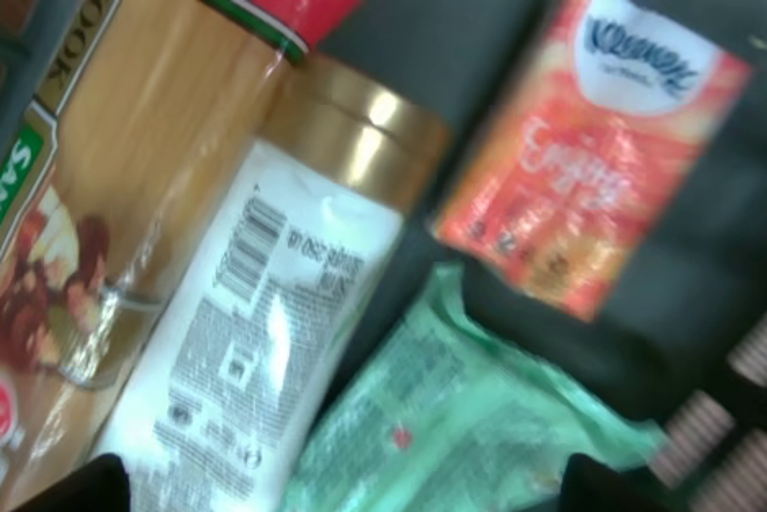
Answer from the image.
[request] What would you say the width of the gold cap is (mm)? Just the number.
[reply] 24
[request] checking depth order, the gold cap or the pale green bag nearer the camera?
[reply] gold cap
[request] Next: overall length of the gold cap. I need it in mm. Just the number.
[reply] 44
